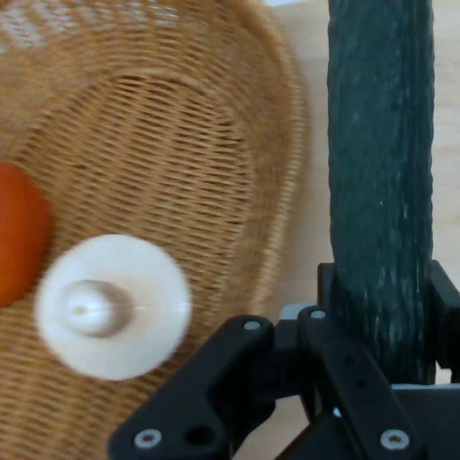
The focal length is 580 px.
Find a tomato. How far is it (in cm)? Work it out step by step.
Position in the image: (6, 236)
Opposite edges: (15, 166), (15, 301)
Size in pixels = 301 - 166 = 135 px
Actual size ~ 8.0 cm
Distance from the camera = focal length * actual size / size in pixels = 580 * 8.0 / 135 = 34.4 cm
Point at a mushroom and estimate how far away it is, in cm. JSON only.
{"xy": [112, 306], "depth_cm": 28.7}
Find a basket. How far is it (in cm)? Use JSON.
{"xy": [171, 133], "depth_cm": 36.5}
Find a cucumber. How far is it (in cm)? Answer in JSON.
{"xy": [380, 182], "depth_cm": 15.7}
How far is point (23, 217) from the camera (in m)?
0.323
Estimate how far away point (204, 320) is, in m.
0.329
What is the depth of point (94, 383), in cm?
33.4
